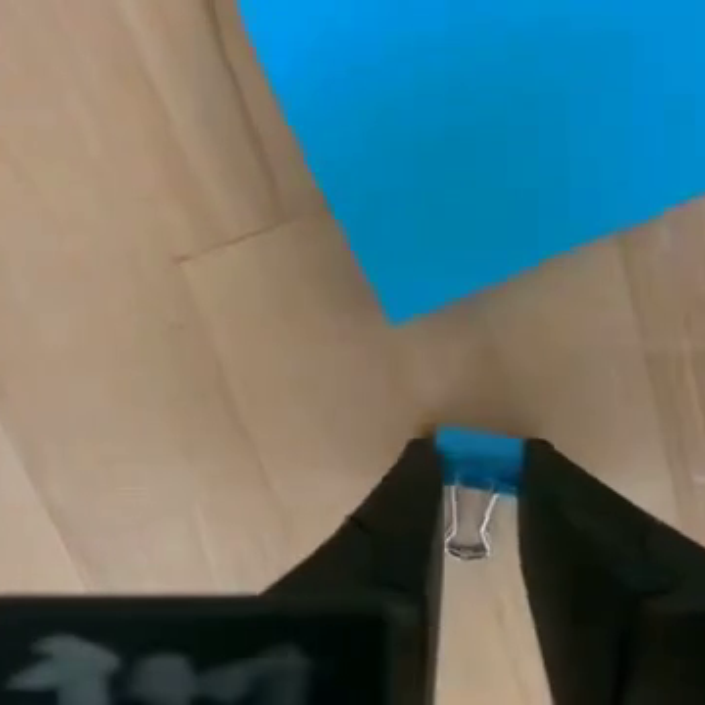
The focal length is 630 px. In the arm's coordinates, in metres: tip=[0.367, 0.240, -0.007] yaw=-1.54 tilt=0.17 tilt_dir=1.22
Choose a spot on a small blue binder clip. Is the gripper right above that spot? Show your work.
Small blue binder clip: at (474, 457)
Going straight down, the gripper lands at: (476, 463)
Error right in the image ≈ 0.000 m
Error up in the image ≈ 0.004 m
Image right, in the arm's axes = (cos(yaw), sin(yaw)) = (cos(-1.54), sin(-1.54)) = (0.031, -1.000)
Image up, in the arm's axes = (-sin(yaw), cos(yaw)) = (1.000, 0.031)
Move = error right · image right + error up · image up = 0.000 · (0.031, -1.000) + 0.004 · (1.000, 0.031) = (0.004, 0.000) m
New position = tip + move = (0.367, 0.240) + (0.004, 0.000) = (0.371, 0.240) m
Distance to move = √(0.004² + 0.000²) = 0.004 m
Lined up (within 0.02 m)? 0.004 < 0.02, so yes
